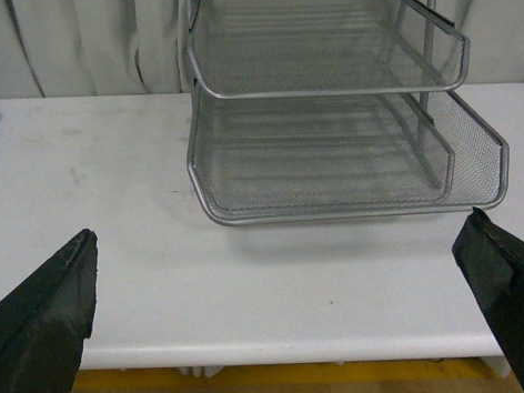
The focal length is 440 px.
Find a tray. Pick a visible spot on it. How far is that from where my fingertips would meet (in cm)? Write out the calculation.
Where the fingertips would meet: pixel (259, 231), depth ≈ 10.0 cm
Tray: pixel (324, 157), depth ≈ 57.9 cm
Ahead = object depth − fingertip depth = 57.9 − 10.0 = 47.9 cm
Right of the fingertips ≈ 12.3 cm
Down from the fingertips ≈ 1.0 cm
Total distance = √(ahead² + right² + down²) = √(47.9² + 12.3² + 1.0²) = 49.5 cm
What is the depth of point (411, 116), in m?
0.565
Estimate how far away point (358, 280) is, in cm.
41.5
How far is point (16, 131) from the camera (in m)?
0.656
